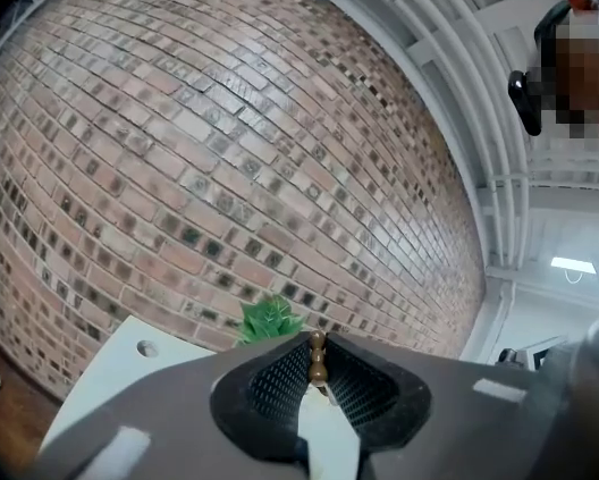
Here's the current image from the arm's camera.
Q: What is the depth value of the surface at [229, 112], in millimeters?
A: 411 mm
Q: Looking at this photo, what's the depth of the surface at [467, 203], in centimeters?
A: 108.5 cm
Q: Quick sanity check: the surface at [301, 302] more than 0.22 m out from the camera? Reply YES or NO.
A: YES
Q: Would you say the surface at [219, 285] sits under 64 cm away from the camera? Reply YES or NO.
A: YES
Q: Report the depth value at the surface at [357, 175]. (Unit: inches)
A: 23.3 in
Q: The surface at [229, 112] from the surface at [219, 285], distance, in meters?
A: 0.483 m
